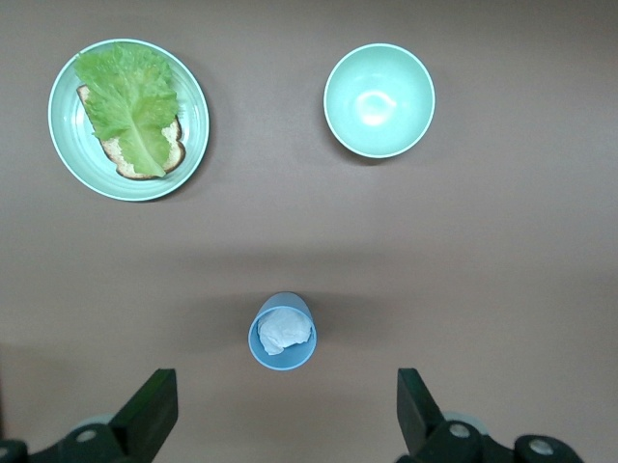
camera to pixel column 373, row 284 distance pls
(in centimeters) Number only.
53.6
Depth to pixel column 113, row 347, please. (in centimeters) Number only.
53.5
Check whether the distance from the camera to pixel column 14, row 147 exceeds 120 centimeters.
No
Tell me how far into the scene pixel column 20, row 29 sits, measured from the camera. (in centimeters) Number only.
47.2
